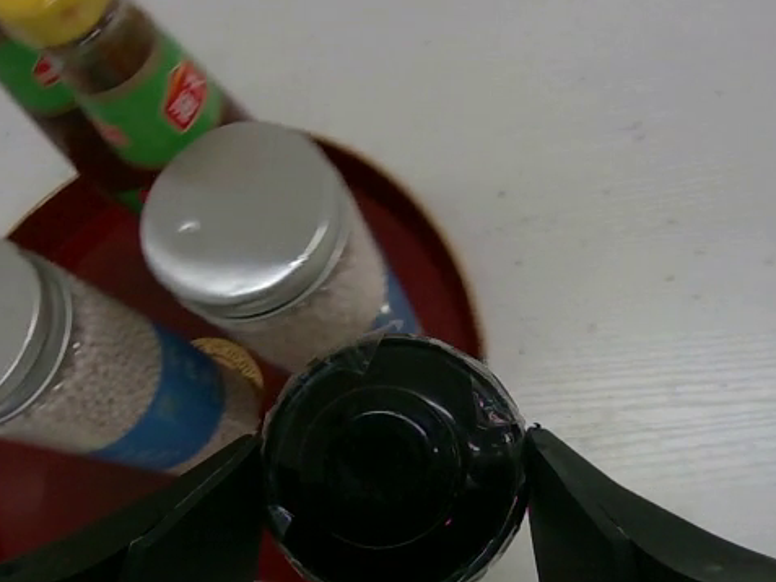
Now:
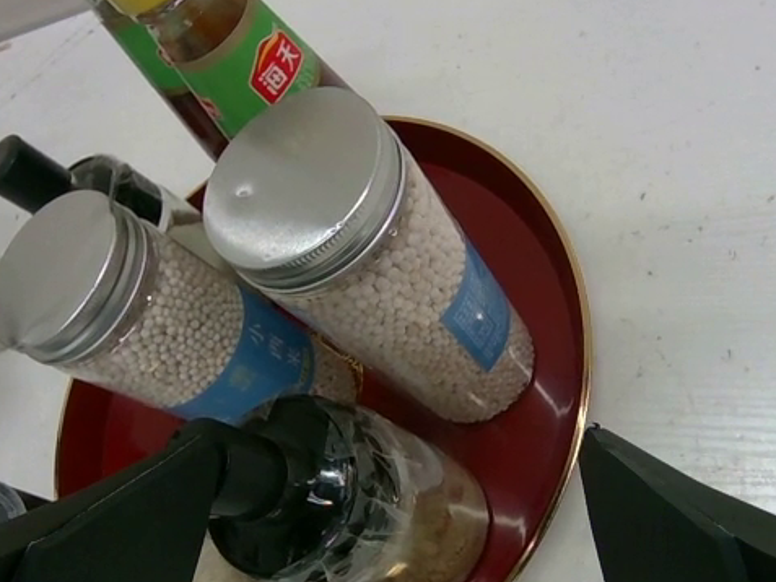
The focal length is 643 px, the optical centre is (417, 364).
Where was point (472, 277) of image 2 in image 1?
[392, 287]
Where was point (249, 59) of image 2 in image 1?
[161, 90]
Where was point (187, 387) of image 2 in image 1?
[119, 424]
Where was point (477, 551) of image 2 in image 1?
hidden
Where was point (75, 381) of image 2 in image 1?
out of view
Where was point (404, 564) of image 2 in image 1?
hidden
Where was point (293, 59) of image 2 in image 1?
[200, 86]
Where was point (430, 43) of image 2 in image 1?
[275, 45]
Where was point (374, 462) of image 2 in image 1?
hidden
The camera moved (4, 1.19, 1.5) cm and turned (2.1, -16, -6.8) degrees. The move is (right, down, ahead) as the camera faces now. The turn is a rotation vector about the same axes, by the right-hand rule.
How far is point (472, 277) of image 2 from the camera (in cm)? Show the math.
Match in image 1: (392, 287)
Lens distortion: small
Corrected for the turn = (392, 287) rotated by (-2.1, 16, 6.8) degrees = (582, 317)
Disparity in x = 582 - 472 = 110 px
Pixels from centre = 582 - 417 = 165 px
Depth = (focal length · move right - pixels from centre · move ahead) / disparity = (643 · 4 - 165 · 1.5) / 110 = (2572 - 247.5) / 110 = 2324.5 / 110 = 21.1 cm
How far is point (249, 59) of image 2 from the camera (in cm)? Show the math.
Match in image 1: (161, 90)
Lens distortion: small
Corrected for the turn = (161, 90) rotated by (-2.1, 16, 6.8) degrees = (384, 117)
Disparity in x = 384 - 249 = 135 px
Pixels from centre = 384 - 417 = -33 px
Depth = (focal length · move right - pixels from centre · move ahead) / disparity = (643 · 4 - (-33) · 1.5) / 135 = (2572 - (-49.5)) / 135 = 2621.5 / 135 = 19.4 cm
